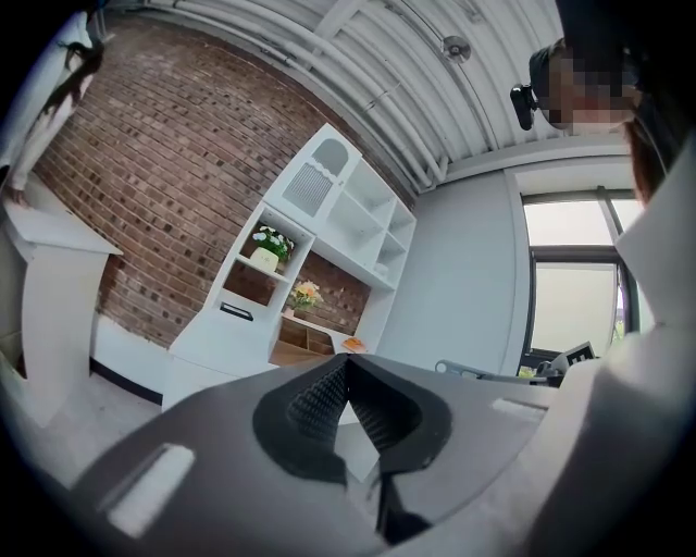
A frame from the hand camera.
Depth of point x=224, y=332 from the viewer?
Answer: Point x=224, y=332 sits about 43.6 centimeters away.
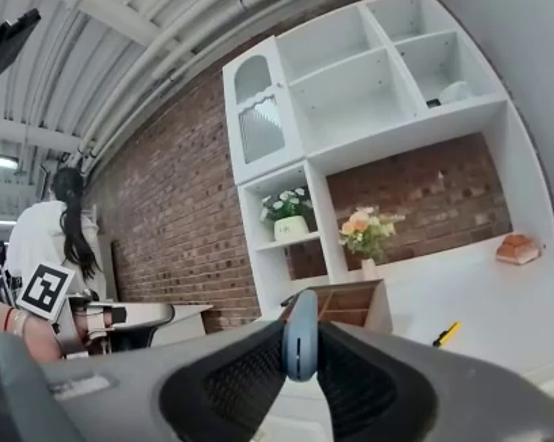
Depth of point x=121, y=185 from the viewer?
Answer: Point x=121, y=185 sits about 200.5 centimeters away.
